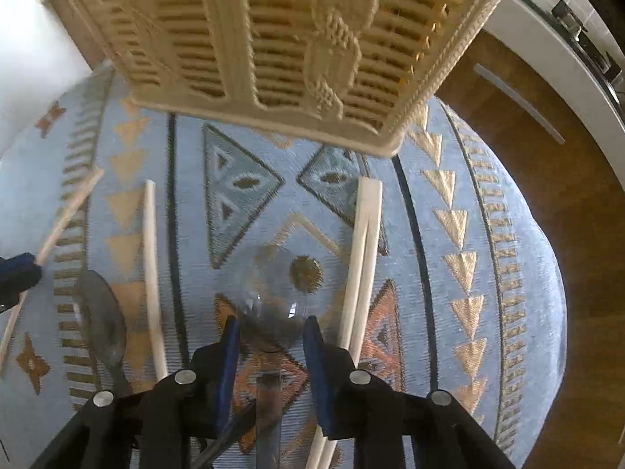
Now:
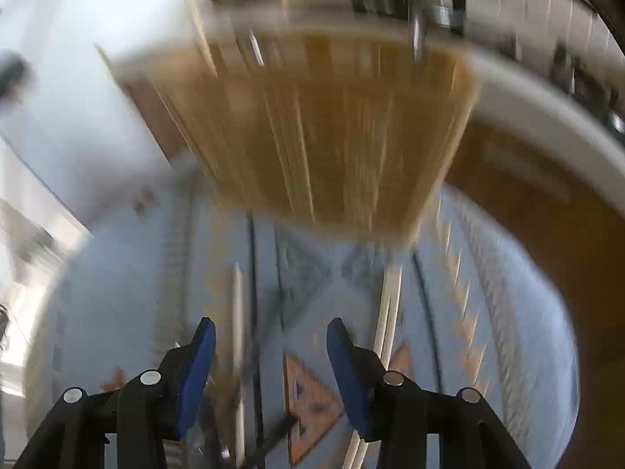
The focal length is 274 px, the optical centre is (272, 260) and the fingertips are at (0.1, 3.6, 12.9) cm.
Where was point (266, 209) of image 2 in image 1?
[193, 103]
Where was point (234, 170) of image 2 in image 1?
[149, 53]
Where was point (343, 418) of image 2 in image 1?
[307, 393]
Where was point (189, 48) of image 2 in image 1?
out of view
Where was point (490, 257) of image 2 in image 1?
[490, 185]
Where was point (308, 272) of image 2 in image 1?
[249, 185]
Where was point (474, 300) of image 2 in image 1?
[472, 234]
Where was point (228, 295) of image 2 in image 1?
[138, 219]
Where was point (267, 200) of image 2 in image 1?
[194, 90]
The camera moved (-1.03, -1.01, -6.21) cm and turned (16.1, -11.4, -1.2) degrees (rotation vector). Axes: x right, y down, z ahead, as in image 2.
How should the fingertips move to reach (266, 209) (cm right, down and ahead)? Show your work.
Match in image 1: (193, 103)
Lens distortion: too large to triangulate
Estimated depth ≈ 22.0 cm
Right of the camera = (x - centre x) × depth / focal length = (266 - 272) × 22.0 / 274 = -0.5 cm
Down from the camera = (y - centre y) × depth / focal length = (209 - 260) × 22.0 / 274 = -4.1 cm
Offset = (right, down, depth) - fingertips = (-0.5, -4.1, 22.0) - (0.1, 3.6, 12.9) = (-0.6, -7.7, 9.1) cm
Would closing now pinch that exact spot? no
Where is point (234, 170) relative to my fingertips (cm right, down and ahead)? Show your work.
Match in image 1: (149, 53)
Lens distortion: too large to triangulate
Estimated depth ≈ 18.6 cm
Right of the camera ≈ -2.8 cm
Down from the camera ≈ -6.4 cm
Offset = (right, down, depth) - fingertips = (-2.8, -6.4, 18.6) - (0.1, 3.6, 12.9) = (-2.9, -10.0, 5.7) cm
Would closing now pinch that exact spot? no
